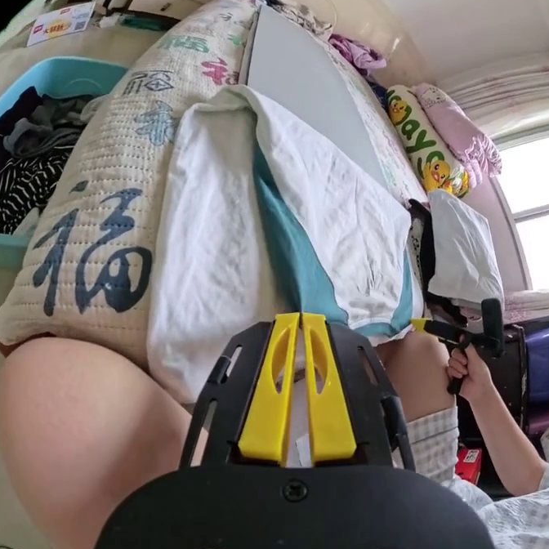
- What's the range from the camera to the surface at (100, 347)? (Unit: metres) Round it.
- roughly 0.12 m
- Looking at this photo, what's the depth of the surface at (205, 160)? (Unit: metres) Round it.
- roughly 0.20 m
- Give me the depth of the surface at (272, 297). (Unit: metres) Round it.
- roughly 0.20 m
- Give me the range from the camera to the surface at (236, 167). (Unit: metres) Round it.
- roughly 0.22 m
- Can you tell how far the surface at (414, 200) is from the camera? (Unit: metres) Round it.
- roughly 0.67 m
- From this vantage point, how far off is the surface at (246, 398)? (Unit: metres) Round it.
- roughly 0.07 m
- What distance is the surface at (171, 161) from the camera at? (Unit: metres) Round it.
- roughly 0.18 m
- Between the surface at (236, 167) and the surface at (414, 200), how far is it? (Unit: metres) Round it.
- roughly 0.69 m
